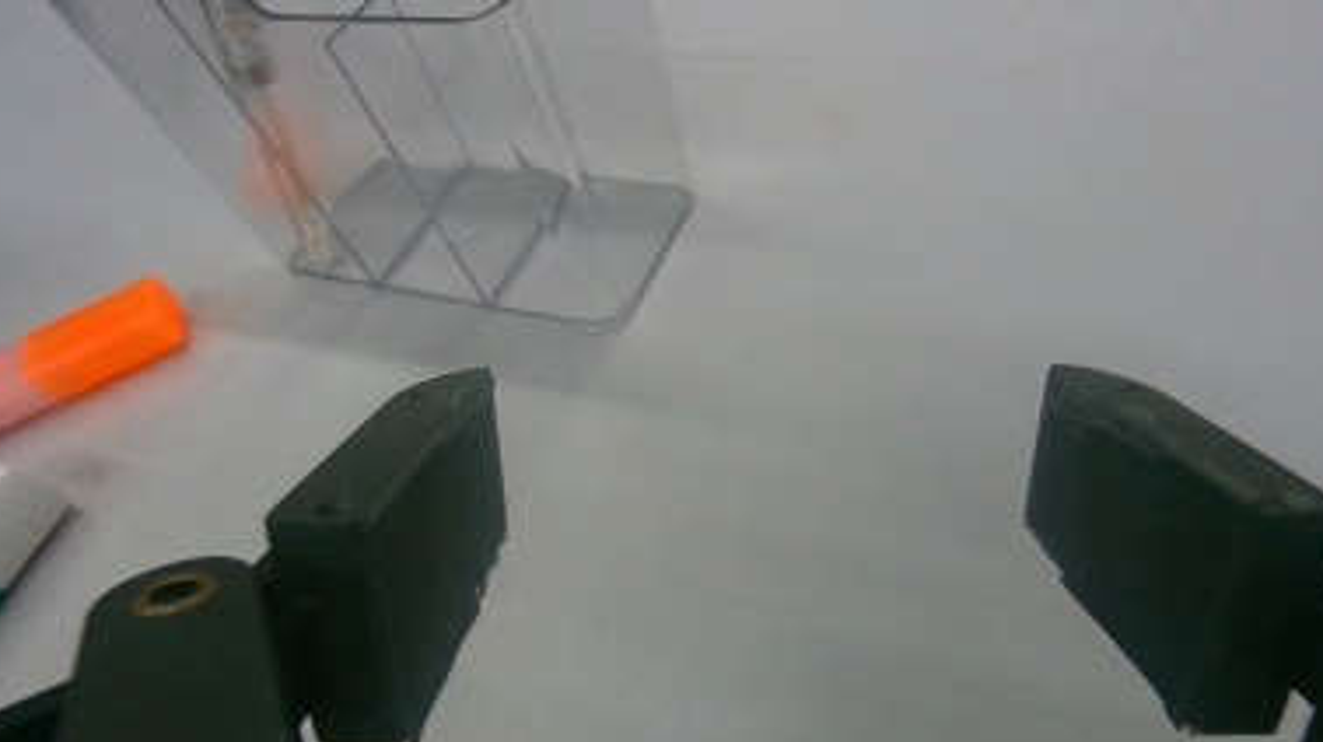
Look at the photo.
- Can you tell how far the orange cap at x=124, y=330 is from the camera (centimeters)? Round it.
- 22 centimeters.
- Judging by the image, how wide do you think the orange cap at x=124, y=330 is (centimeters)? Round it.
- 2 centimeters.
